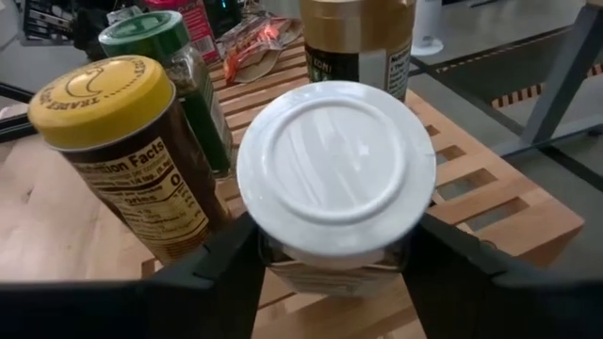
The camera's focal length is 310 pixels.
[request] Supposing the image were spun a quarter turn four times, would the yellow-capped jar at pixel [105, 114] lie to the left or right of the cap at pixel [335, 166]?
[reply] Left.
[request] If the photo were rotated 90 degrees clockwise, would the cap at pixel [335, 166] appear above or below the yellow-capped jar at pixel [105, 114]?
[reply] Below.
